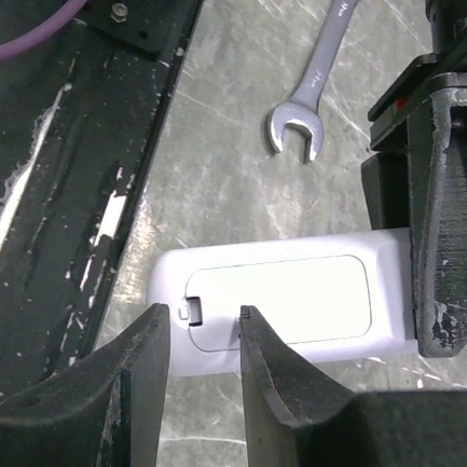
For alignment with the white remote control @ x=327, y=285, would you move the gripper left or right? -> right
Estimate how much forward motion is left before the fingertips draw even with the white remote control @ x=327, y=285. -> 0.4 inches
